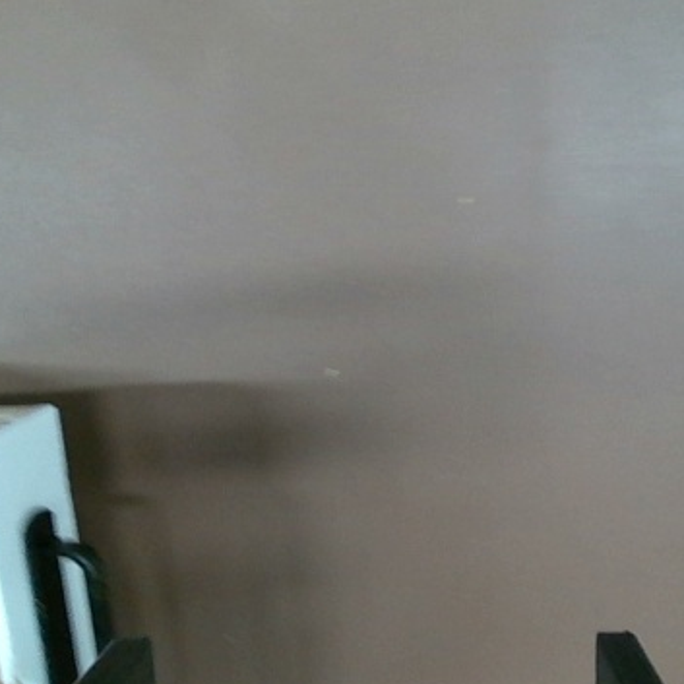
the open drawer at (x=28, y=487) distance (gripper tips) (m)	0.33
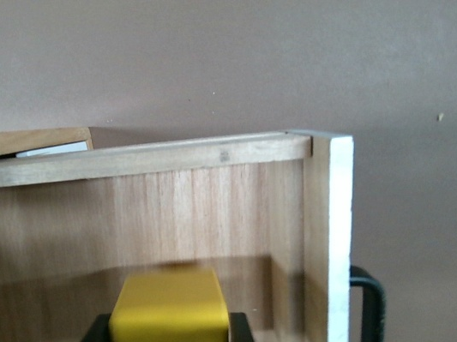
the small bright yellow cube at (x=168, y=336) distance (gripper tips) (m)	0.03
